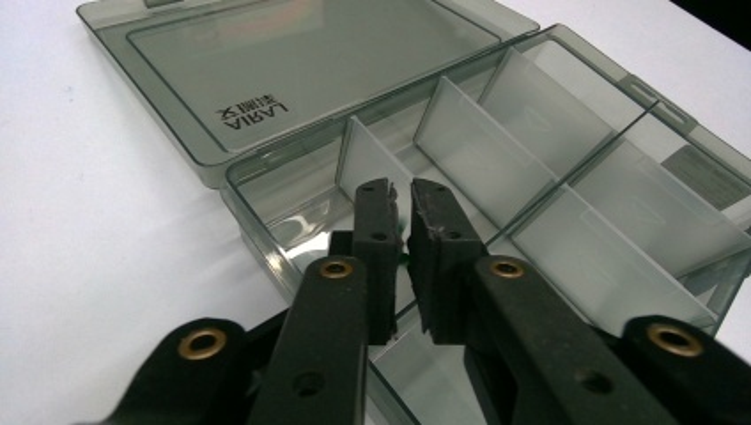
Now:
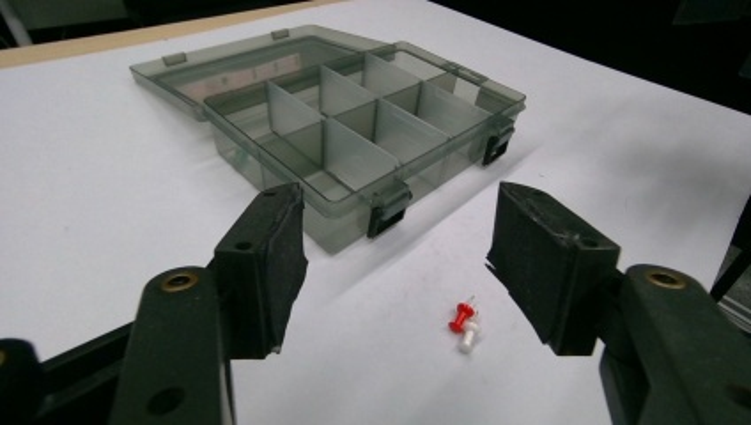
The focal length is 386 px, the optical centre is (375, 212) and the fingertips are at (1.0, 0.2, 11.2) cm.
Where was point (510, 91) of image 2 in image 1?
[742, 158]
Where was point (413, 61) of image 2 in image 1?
[570, 63]
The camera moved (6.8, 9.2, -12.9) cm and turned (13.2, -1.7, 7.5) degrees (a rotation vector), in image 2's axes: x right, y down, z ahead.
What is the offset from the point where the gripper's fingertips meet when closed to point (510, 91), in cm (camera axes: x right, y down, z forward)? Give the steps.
Same point in image 1: (742, 158)
Lens distortion: small
Corrected for the turn = (742, 158) rotated by (-13.2, 1.7, -7.5) degrees = (752, 198)
Parallax in x = 752 - 510 = 242 px
Pixels from centre = 752 - 375 = 377 px
Depth = (focal length * move right - pixels from centre * move ahead) / parallax = (386 * 6.8 - 377 * (-12.9)) / 242 = (2624.8 - (-4863.3)) / 242 = 7488.1 / 242 = 30.9 cm
Right of the camera = (x - centre x) * depth / focal length = (510 - 375) * 30.9 / 386 = 10.8 cm
Down from the camera = (y - centre y) * depth / focal length = (91 - 212) * 30.9 / 386 = -9.7 cm
Offset = (right, down, depth) - fingertips = (10.8, -9.7, 30.9) - (1.0, 0.2, 11.2) = (9.8, -9.9, 19.7) cm
If I closed now, would that point be between the fingertips? no
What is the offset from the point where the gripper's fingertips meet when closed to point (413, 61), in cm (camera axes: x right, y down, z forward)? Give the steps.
Same point in image 1: (570, 63)
Lens distortion: small
Corrected for the turn = (570, 63) rotated by (-13.2, 1.7, -7.5) degrees = (557, 134)
Parallax in x = 557 - 413 = 144 px
Pixels from centre = 557 - 375 = 182 px
Depth = (focal length * move right - pixels from centre * move ahead) / parallax = (386 * 6.8 - 182 * (-12.9)) / 144 = (2624.8 - (-2347.8)) / 144 = 4972.6 / 144 = 34.5 cm
Right of the camera = (x - centre x) * depth / focal length = (413 - 375) * 34.5 / 386 = 3.4 cm
Down from the camera = (y - centre y) * depth / focal length = (61 - 212) * 34.5 / 386 = -13.5 cm
Offset = (right, down, depth) - fingertips = (3.4, -13.5, 34.5) - (1.0, 0.2, 11.2) = (2.4, -13.7, 23.3) cm
If I closed now, would that point be between the fingertips? no
